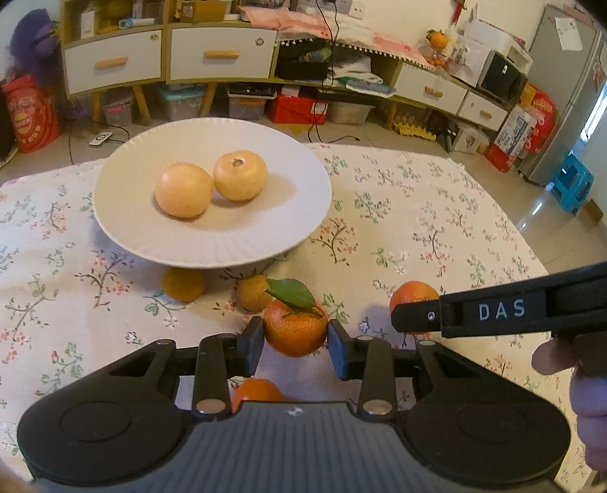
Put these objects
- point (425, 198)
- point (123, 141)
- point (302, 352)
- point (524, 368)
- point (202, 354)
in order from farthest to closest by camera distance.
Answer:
1. point (123, 141)
2. point (425, 198)
3. point (524, 368)
4. point (302, 352)
5. point (202, 354)

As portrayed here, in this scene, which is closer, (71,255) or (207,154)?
(71,255)

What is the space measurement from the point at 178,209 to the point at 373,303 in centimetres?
17.7

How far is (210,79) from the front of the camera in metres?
0.821

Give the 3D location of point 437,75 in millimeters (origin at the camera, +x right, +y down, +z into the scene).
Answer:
(664, -859, 985)

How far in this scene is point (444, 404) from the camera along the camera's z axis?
5.6 cm

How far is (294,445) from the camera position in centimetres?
4.9

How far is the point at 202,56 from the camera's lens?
738 millimetres

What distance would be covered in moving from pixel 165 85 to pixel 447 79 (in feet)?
4.128

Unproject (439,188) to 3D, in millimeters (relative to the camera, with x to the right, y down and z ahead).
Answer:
(211, -104, 367)

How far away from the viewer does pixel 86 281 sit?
179mm

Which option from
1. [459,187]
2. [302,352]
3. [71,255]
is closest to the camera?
[302,352]

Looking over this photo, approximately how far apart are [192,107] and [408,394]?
1.119 metres

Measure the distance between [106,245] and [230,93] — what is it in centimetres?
93.9

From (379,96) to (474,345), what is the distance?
1.090m

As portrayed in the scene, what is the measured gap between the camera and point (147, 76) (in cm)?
71.9

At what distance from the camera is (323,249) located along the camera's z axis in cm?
24.6

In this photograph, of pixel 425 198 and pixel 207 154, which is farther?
pixel 425 198

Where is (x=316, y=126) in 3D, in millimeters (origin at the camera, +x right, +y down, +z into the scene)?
(91, -563, 1098)

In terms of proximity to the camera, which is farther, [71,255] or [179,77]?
[179,77]

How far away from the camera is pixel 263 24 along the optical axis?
0.703 meters

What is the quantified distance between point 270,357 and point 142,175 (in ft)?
0.654

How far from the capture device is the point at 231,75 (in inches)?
32.77
